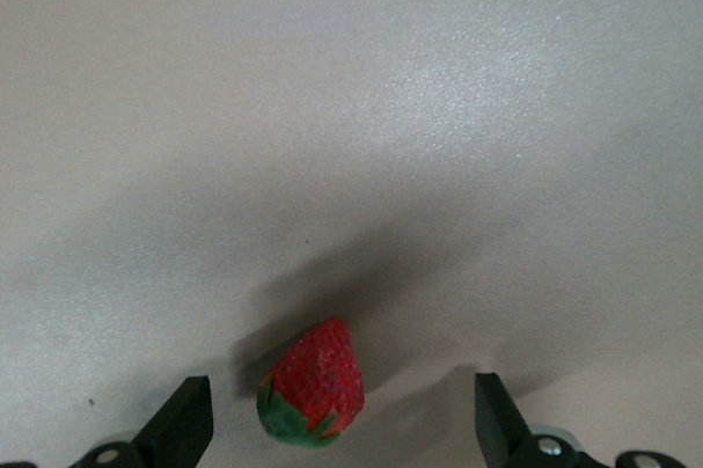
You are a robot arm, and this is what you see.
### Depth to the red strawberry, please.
131 millimetres

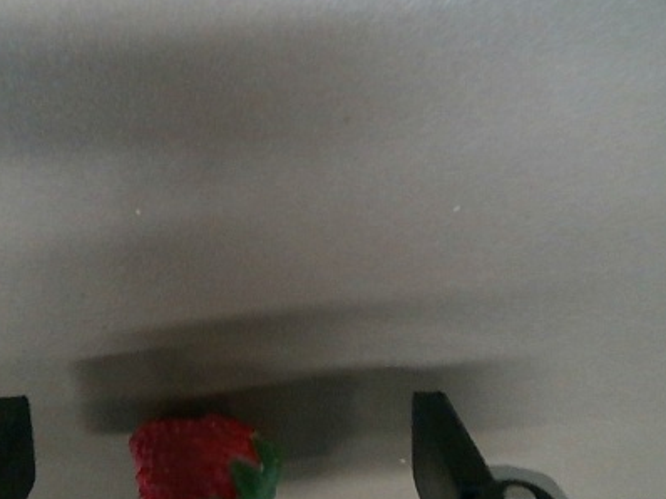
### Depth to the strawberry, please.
143 millimetres

